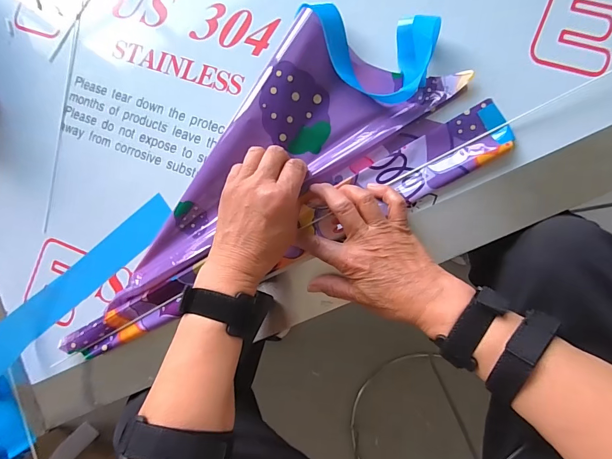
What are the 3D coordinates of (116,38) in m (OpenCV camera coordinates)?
(-0.224, -0.226, 0.425)

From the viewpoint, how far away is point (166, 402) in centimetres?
25.9

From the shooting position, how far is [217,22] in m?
0.403

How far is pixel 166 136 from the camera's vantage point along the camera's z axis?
40.9 cm

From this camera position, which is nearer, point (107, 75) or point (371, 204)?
point (371, 204)

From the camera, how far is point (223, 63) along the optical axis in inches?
15.72

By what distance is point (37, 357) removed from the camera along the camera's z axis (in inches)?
17.04

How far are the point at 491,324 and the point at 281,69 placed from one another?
299 millimetres

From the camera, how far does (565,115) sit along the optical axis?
33.5 cm

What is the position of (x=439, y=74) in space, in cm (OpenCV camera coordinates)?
(13.5, -15.6, 35.5)

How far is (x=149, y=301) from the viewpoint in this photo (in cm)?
39.8

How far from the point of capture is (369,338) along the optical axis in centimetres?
83.8

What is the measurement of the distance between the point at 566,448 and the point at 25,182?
1.943ft

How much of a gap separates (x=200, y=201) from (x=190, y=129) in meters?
0.086

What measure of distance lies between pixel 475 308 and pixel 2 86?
23.59 inches

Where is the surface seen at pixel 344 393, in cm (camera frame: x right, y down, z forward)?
(9.2, 39.1, 83.9)

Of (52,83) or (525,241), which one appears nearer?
(525,241)

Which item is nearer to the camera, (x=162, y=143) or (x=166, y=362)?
(x=166, y=362)

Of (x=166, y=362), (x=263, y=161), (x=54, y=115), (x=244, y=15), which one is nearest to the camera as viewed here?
(x=166, y=362)

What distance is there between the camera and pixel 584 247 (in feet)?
0.977

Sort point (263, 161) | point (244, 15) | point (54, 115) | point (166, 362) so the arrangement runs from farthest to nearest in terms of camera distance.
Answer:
1. point (54, 115)
2. point (244, 15)
3. point (263, 161)
4. point (166, 362)

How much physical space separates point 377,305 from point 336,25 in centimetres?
27.2

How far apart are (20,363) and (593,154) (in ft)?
2.590
